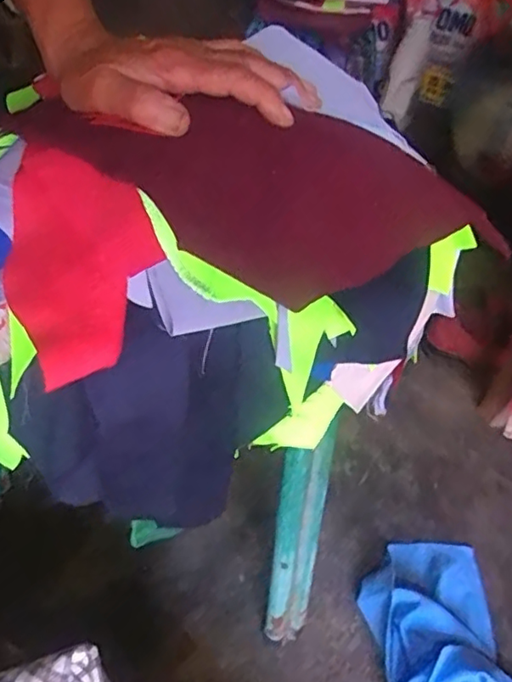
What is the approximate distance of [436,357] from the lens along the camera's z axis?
0.874 metres

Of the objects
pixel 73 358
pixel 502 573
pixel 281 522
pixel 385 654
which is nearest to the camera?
pixel 73 358

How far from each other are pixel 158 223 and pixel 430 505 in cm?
60.3

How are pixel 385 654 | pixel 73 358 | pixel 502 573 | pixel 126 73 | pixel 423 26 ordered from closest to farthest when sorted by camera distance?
1. pixel 73 358
2. pixel 126 73
3. pixel 385 654
4. pixel 502 573
5. pixel 423 26

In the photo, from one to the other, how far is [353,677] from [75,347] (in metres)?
0.508

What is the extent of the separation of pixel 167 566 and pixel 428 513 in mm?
322

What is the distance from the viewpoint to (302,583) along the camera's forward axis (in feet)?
1.857

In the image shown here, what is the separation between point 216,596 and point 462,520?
0.314 m

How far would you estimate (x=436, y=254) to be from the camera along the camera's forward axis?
1.178 feet

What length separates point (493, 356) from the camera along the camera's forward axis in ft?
2.770

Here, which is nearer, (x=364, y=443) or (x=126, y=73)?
(x=126, y=73)

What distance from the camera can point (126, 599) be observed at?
0.674 meters

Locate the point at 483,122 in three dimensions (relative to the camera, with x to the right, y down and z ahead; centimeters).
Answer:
(43.8, -42.3, 111.1)

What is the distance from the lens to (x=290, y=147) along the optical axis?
0.341m

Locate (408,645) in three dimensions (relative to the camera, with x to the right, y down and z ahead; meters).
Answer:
(0.150, 0.300, 0.622)

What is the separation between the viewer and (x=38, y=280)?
11.65 inches

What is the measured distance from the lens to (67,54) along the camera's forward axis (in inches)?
13.09

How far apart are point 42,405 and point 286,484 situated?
0.209 meters

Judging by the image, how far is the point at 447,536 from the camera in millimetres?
740

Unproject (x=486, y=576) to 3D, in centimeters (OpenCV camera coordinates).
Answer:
(26.2, 26.6, 71.1)

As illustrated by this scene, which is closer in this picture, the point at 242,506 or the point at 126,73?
the point at 126,73

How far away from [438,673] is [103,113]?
23.54 inches

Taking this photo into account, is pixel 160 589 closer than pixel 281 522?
No
